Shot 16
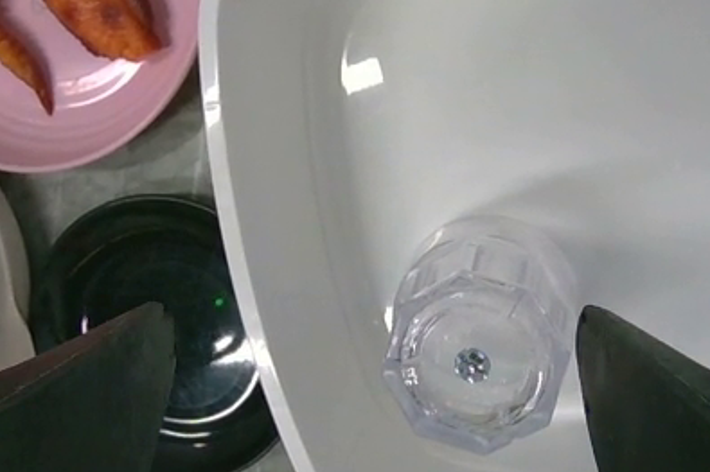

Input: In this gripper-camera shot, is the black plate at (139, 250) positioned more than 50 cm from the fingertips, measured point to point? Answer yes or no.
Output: No.
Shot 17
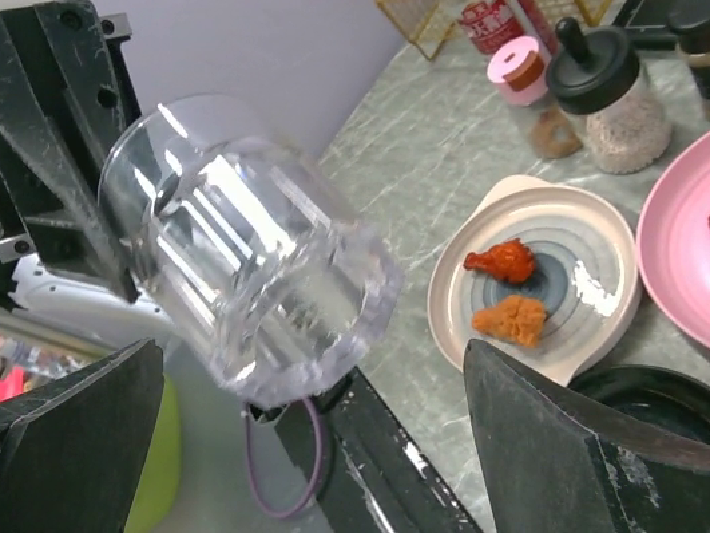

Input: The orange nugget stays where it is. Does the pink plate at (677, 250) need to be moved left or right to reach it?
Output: left
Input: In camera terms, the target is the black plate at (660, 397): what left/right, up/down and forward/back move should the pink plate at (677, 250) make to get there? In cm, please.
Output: 3.6 left; 10.1 down; 3.7 back
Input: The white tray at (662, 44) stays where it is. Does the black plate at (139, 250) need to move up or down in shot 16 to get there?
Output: up
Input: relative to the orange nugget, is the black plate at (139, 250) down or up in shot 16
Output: down
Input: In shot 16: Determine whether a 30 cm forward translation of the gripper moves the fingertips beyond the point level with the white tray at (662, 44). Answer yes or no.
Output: Yes.
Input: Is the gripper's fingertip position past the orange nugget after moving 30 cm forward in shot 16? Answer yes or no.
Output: Yes.
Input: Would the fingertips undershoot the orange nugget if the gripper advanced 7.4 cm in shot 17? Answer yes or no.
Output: Yes.
